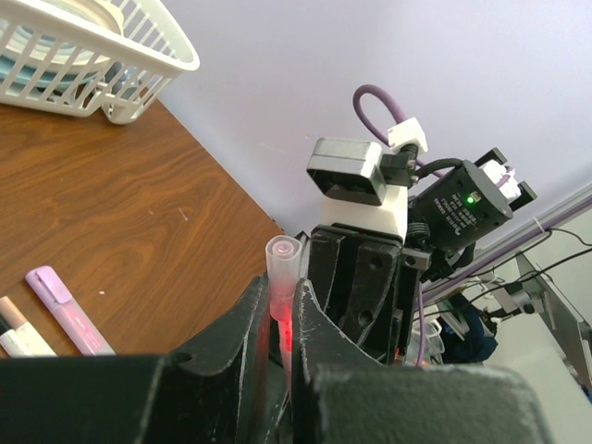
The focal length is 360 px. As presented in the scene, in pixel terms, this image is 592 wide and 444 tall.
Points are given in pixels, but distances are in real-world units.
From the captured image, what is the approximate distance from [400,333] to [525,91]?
63.3 centimetres

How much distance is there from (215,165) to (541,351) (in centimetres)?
247.0

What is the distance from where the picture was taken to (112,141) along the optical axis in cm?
55.8

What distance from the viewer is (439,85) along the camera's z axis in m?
0.69

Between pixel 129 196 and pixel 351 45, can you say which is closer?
pixel 129 196

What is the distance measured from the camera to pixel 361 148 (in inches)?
8.09

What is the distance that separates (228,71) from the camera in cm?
76.2

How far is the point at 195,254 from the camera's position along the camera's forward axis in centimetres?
55.0

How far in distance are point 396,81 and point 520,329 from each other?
2.26 meters

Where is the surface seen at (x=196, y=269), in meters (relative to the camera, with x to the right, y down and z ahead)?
(-0.156, 0.066, 0.533)

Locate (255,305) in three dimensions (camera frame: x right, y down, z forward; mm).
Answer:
(-16, 27, 122)

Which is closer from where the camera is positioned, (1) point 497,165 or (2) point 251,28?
(1) point 497,165

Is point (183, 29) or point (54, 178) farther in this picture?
point (183, 29)

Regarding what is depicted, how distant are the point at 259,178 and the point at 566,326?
0.71 meters

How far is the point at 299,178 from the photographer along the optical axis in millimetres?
822

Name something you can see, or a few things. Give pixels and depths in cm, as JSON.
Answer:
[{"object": "cap", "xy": [282, 268], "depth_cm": 13.2}, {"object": "pale pink pen", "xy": [69, 310], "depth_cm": 34.3}, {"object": "white pen", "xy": [16, 339], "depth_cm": 30.1}]

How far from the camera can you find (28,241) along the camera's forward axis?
0.37 meters

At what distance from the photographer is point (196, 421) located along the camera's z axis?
56mm
